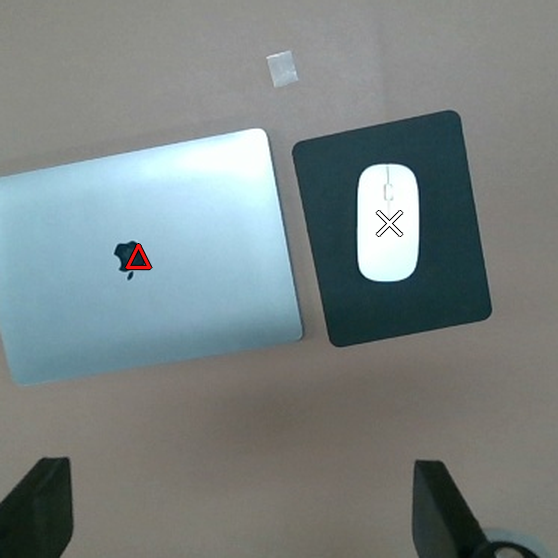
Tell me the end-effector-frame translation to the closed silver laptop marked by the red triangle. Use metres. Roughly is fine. Left 0.13 metres, up 0.02 metres and forward 0.41 metres.
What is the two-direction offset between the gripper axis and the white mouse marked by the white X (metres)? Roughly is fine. Right 0.12 metres and up 0.06 metres.
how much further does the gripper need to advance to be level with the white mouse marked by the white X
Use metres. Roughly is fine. ~0.40 metres.
